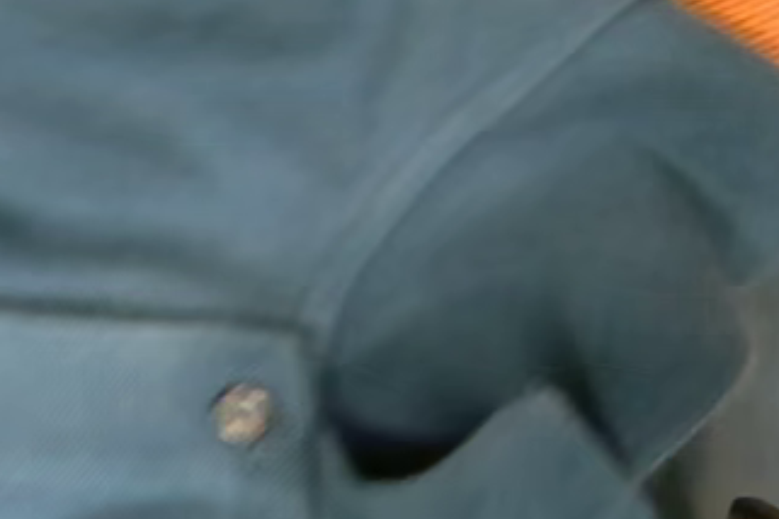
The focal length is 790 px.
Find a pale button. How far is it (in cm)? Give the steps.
Pixel: (241, 406)
Opposite edges: (212, 414), (273, 414)
Size in the image = 273 - 212 = 61 px
Actual size ≈ 1.5 cm
Depth = focal length * actual size / size in the image = 790 * 1.5 / 61 = 19.4 cm
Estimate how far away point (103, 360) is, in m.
0.20
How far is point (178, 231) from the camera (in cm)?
20.0
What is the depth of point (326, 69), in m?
0.19
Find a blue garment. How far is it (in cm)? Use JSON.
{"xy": [144, 112], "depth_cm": 19.6}
